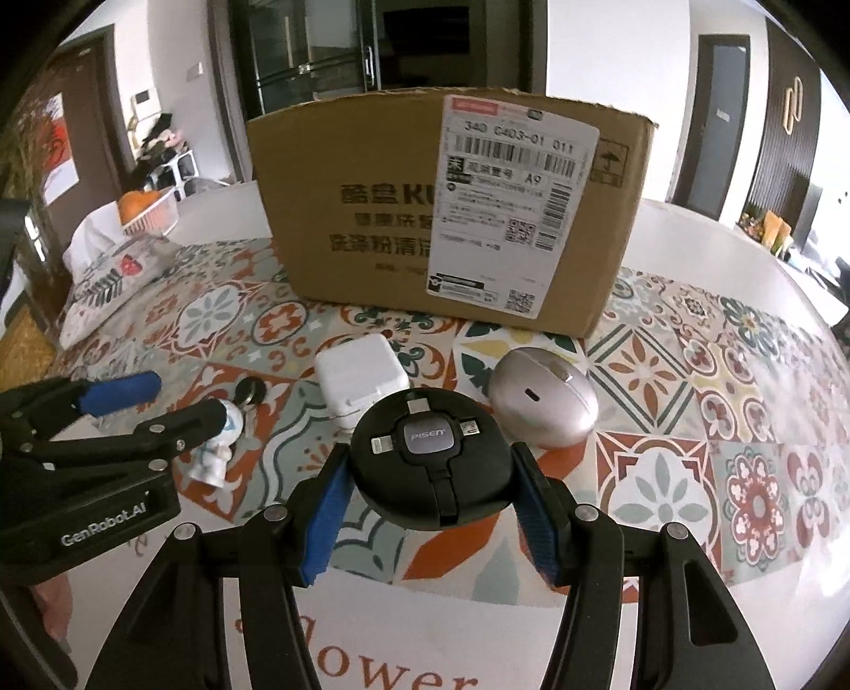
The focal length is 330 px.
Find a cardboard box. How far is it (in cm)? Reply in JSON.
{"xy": [346, 171], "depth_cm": 15.3}
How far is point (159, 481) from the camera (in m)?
0.07
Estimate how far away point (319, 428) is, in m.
0.18
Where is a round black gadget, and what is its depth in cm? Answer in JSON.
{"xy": [432, 463], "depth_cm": 9.7}
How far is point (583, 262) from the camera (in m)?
0.16
